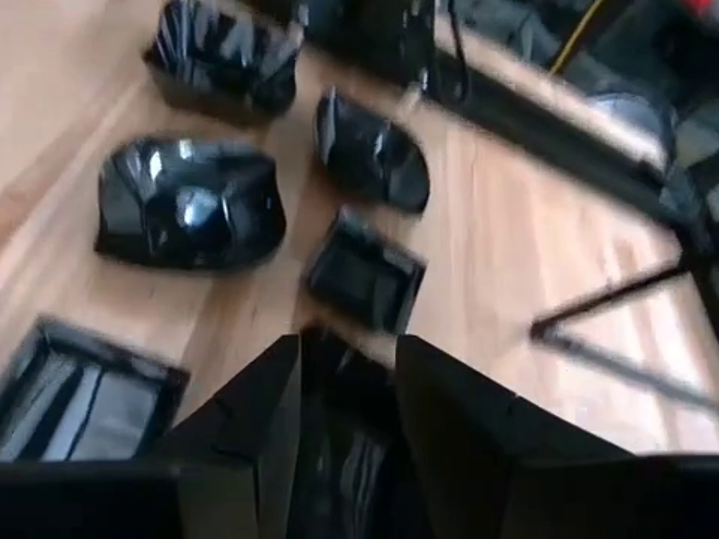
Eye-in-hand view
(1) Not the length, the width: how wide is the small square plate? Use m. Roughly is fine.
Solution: 0.06
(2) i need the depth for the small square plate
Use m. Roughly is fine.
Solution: 0.27
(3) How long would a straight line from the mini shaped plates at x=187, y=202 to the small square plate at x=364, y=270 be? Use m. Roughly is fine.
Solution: 0.10
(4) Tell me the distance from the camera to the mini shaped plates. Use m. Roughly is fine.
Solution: 0.23
